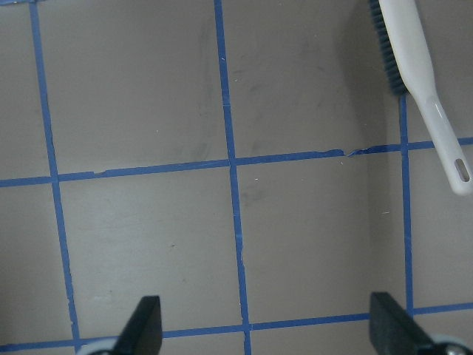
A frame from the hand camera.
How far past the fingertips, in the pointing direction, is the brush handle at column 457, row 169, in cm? The brush handle at column 457, row 169: 23.8 cm.
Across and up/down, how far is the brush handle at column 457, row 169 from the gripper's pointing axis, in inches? The alignment correction needed for the brush handle at column 457, row 169 in the gripper's own frame is 9.4 in right and 1.8 in up.
